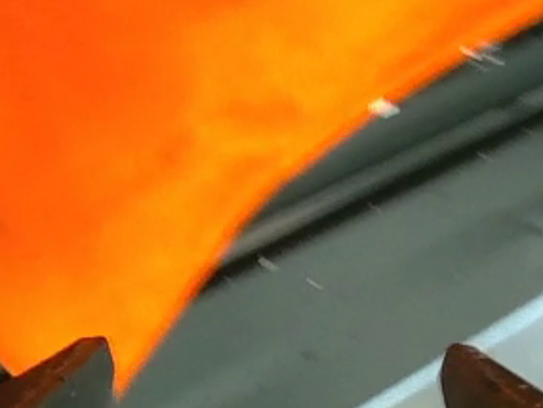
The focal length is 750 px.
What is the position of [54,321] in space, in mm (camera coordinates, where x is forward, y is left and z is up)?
(196, 58, -31)

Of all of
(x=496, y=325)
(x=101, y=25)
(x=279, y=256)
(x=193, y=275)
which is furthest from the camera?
(x=496, y=325)

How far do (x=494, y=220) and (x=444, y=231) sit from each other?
0.032 metres

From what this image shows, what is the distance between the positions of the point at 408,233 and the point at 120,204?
15.9 centimetres

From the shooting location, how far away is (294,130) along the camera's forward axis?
0.239 m

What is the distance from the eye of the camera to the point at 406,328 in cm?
35.3

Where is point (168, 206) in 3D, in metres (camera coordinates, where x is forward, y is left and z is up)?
(0.207, 0.028, -0.001)

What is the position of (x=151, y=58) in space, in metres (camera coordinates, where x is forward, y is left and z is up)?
(0.184, 0.029, 0.035)

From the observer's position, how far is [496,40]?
0.949 ft

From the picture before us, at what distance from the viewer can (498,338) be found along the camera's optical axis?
15.98 inches

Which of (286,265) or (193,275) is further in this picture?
(286,265)

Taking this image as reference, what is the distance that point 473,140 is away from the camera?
31.6 centimetres

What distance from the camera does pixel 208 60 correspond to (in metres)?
0.195

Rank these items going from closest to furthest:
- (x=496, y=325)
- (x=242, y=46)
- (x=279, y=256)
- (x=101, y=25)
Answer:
(x=101, y=25) → (x=242, y=46) → (x=279, y=256) → (x=496, y=325)

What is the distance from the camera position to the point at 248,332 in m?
0.293

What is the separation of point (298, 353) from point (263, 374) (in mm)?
18

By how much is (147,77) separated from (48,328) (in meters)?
0.071

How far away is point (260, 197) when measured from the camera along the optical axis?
0.243m

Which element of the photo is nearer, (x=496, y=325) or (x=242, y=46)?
(x=242, y=46)

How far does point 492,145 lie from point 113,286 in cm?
19.0

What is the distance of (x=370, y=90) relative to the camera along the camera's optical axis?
25.5 cm

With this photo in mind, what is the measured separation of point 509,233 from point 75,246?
0.236 metres

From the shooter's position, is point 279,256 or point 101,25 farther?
point 279,256
